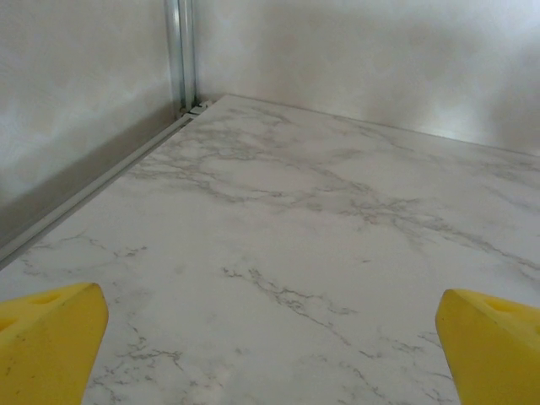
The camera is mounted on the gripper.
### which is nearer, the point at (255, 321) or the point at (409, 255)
The point at (255, 321).

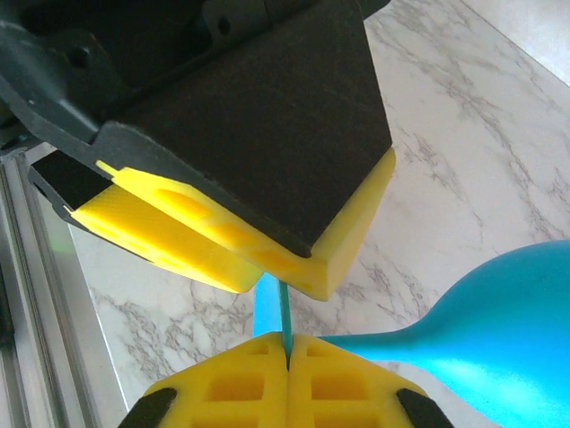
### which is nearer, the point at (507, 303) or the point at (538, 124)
The point at (507, 303).

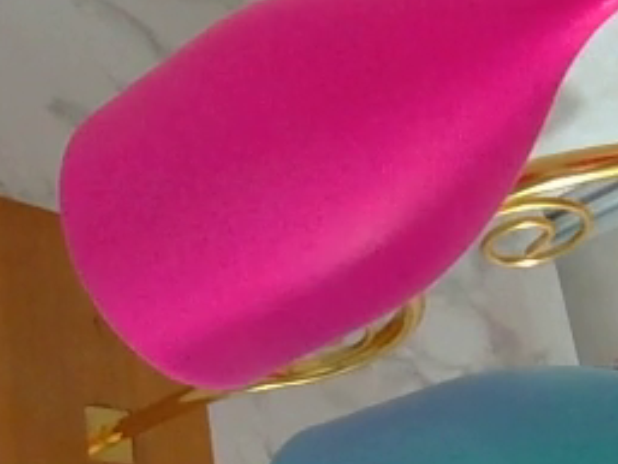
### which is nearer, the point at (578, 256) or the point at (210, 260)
The point at (210, 260).

